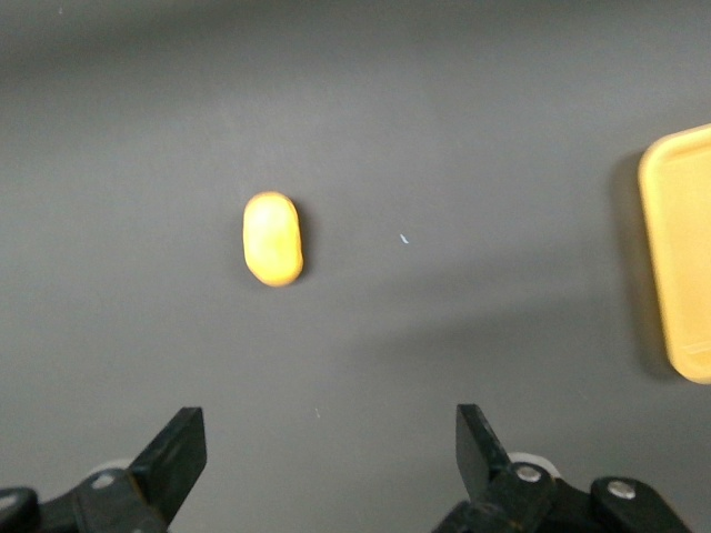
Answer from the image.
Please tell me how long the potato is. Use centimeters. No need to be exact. 10 cm
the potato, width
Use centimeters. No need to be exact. 6 cm
